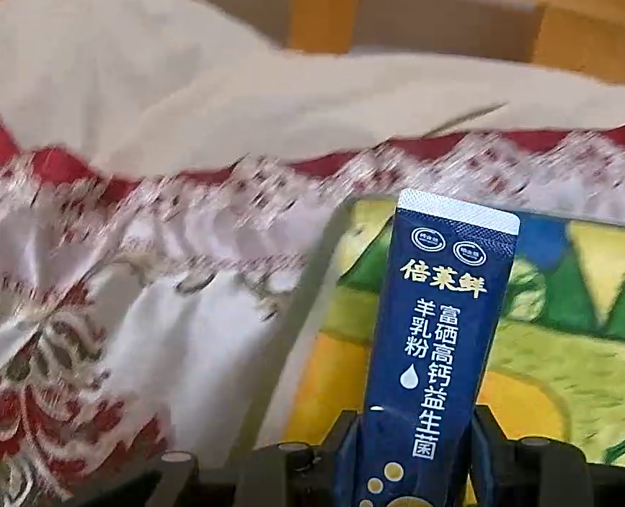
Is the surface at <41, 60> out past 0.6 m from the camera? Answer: no
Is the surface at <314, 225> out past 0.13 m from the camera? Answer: yes
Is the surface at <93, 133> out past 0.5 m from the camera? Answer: no
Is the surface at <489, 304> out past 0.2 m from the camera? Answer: no
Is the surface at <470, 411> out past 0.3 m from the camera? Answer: no
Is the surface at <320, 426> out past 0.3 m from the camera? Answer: no
